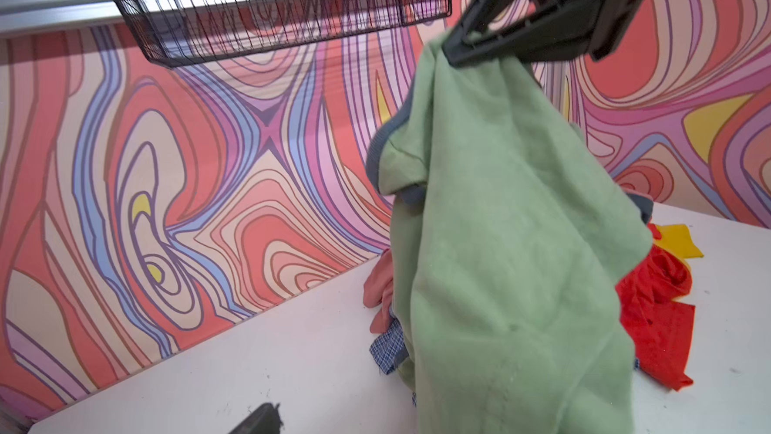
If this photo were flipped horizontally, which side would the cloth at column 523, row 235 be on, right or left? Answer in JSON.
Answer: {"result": "left"}
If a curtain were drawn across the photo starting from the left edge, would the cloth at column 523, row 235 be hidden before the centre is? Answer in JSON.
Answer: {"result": "no"}
